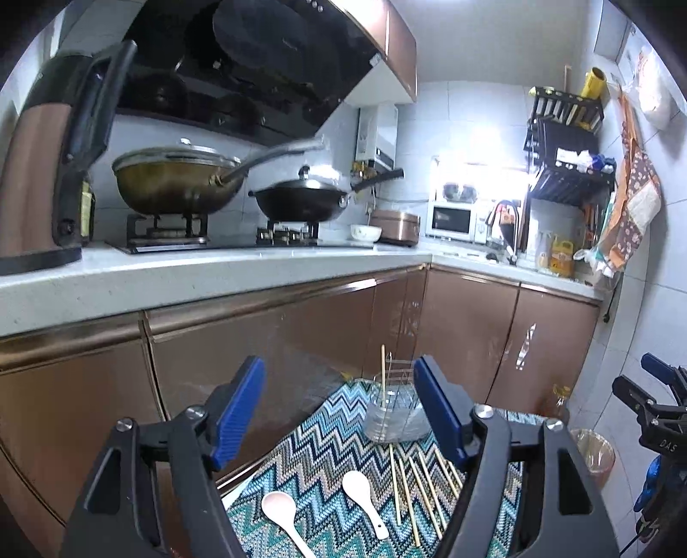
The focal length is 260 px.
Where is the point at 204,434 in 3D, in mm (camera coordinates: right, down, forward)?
(-45, 48, 69)

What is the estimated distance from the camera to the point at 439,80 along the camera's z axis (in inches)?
57.47

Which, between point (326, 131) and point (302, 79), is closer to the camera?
point (302, 79)

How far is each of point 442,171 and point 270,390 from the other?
1.766 metres

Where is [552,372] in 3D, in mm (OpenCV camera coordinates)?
(1012, 396, 901)

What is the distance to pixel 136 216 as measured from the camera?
420 mm

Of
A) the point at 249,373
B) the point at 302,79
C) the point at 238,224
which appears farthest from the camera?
the point at 238,224

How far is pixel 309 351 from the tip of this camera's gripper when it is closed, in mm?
384

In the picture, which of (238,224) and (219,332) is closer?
(219,332)

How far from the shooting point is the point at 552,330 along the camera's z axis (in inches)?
35.43

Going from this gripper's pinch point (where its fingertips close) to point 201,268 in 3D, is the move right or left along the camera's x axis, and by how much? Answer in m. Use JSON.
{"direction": "left", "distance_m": 0.157}

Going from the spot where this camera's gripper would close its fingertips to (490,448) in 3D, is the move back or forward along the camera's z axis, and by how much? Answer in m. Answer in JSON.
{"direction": "back", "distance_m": 0.072}

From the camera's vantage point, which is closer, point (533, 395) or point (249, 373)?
point (249, 373)

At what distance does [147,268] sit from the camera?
0.697 feet

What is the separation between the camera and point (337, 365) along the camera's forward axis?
0.611 metres

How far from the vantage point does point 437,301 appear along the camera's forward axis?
120.6 cm

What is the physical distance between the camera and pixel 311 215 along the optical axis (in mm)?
779

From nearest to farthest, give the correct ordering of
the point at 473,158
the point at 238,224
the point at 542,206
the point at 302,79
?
the point at 302,79 → the point at 238,224 → the point at 542,206 → the point at 473,158

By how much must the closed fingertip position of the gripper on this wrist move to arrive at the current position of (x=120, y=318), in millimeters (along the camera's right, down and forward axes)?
(-221, -6, 67)

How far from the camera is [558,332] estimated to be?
885mm

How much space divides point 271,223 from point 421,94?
175.8 centimetres

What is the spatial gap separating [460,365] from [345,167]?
128.3 cm

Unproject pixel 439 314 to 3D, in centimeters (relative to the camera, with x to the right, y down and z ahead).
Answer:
(48.3, 12.3, 120.6)

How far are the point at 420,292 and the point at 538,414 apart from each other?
903mm

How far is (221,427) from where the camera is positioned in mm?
72

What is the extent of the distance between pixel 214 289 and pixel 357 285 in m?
0.379

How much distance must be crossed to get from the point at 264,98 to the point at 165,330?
0.846 meters
